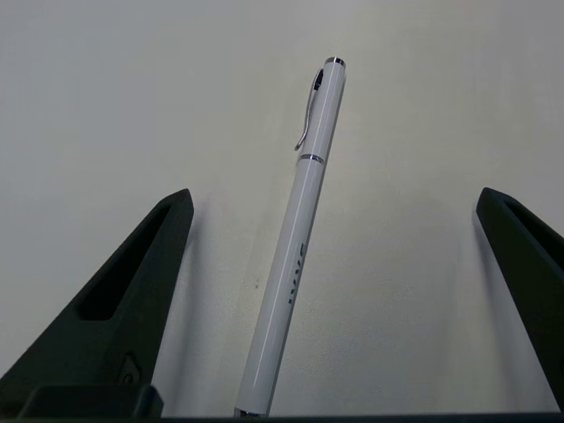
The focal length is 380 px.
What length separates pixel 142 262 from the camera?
0.09 meters

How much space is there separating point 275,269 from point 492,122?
10.4 centimetres

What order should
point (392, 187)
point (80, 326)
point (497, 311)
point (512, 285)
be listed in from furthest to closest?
1. point (392, 187)
2. point (497, 311)
3. point (512, 285)
4. point (80, 326)

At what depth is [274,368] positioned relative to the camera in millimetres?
115

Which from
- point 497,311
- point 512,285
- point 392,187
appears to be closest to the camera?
point 512,285

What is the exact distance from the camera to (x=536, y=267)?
0.09 metres

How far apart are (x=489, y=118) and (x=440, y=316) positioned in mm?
83

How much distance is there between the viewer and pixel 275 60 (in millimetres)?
167

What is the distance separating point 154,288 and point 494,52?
0.17 meters

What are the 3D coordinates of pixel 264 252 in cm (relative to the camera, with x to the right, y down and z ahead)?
(-0.6, 1.4, 13.3)

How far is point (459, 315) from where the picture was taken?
0.12 meters

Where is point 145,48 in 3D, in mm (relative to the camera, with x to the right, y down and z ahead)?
(-61, -73, 176)

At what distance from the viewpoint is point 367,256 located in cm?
12.9

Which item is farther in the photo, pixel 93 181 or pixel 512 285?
pixel 93 181

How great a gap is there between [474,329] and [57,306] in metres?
0.14

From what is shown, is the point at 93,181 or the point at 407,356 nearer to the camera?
the point at 407,356

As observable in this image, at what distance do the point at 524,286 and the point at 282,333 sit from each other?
0.230 feet

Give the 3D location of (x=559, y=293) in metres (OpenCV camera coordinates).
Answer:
(0.060, 0.018, 0.077)

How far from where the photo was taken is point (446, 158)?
140 millimetres

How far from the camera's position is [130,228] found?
0.14 meters

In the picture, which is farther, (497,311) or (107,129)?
(107,129)

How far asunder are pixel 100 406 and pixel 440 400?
0.09m

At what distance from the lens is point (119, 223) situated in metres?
0.14
